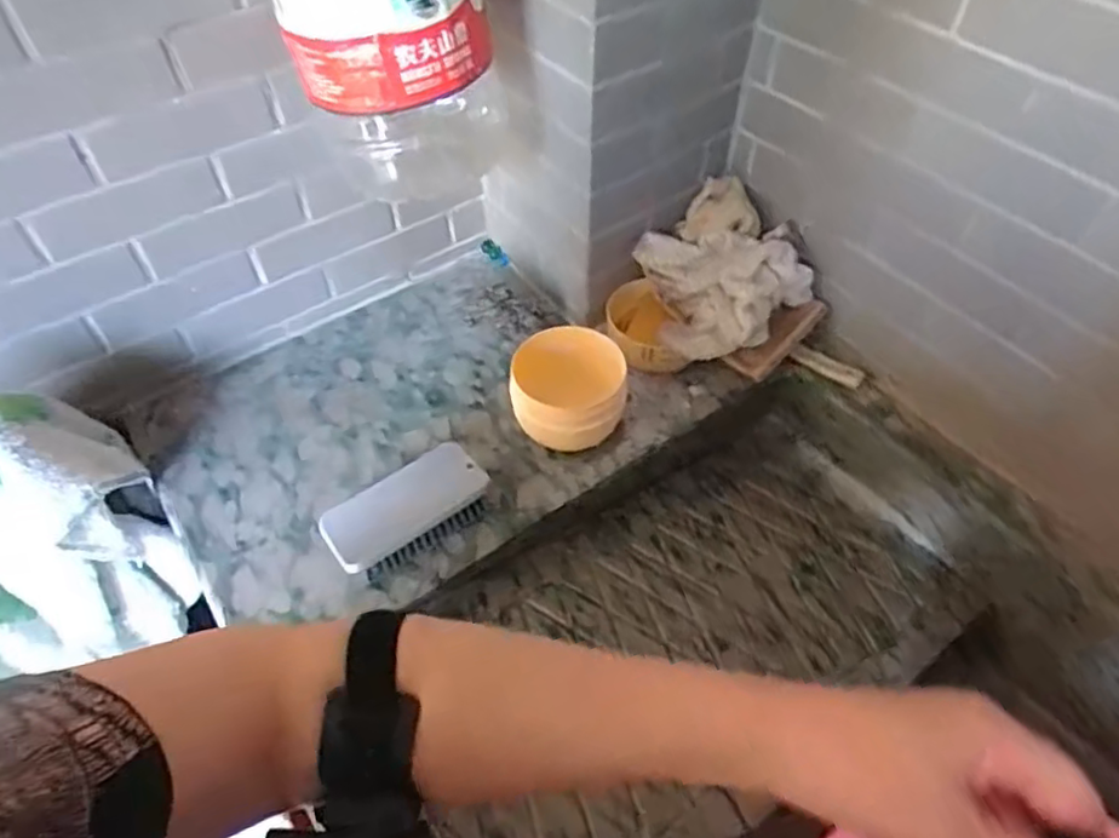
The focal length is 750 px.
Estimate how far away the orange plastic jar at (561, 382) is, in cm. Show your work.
Opposite edges: (568, 325), (568, 453)
Actual size parallel to the image plane ≈ 11.7 cm
Size in the image = 453 − 325 = 128 px
Depth = focal length × actual size / size in the image = 750 × 11.7 / 128 = 68.6 cm
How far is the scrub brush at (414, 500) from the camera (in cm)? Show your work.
Opposite edges: (333, 555), (481, 468)
Actual size parallel to the image plane ≈ 14.3 cm
Size in the image = √((481 − 333)² + (555 − 468)²) = 172 px
Depth = focal length × actual size / size in the image = 750 × 14.3 / 172 = 62.4 cm
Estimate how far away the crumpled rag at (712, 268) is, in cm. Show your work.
Opposite edges: (661, 338), (791, 228)
Actual size parallel to the image plane ≈ 16.6 cm
Size in the image = √((791 − 661)² + (338 − 228)²) = 170 px
Depth = focal length × actual size / size in the image = 750 × 16.6 / 170 = 73.2 cm
